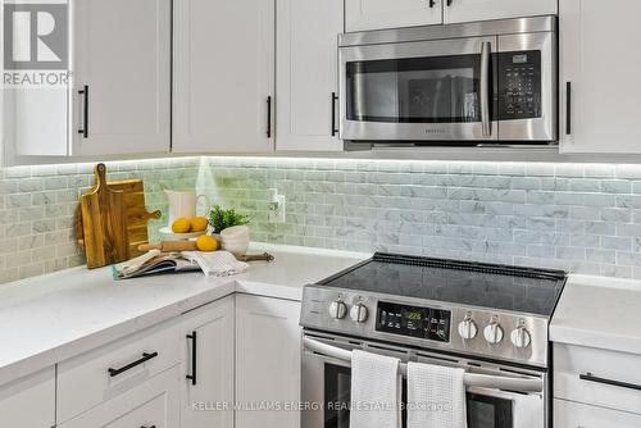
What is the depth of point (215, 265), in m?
2.21
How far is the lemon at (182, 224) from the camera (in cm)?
250.4
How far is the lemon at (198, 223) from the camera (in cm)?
254.5
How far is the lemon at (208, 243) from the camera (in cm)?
239.3
